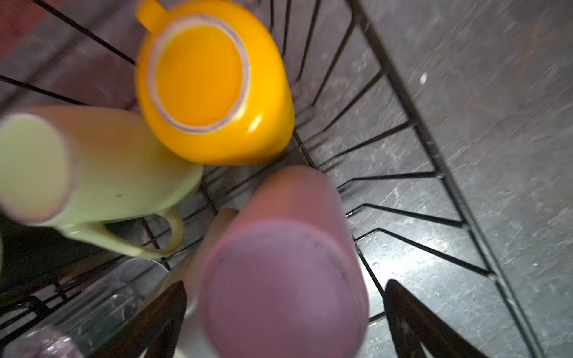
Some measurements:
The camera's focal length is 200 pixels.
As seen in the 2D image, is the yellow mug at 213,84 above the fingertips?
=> yes
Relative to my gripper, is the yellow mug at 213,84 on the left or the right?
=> left
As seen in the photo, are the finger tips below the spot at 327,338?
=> no
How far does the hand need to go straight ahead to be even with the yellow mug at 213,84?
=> 4.3 centimeters
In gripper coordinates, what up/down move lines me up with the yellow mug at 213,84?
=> up: 8.2 centimeters
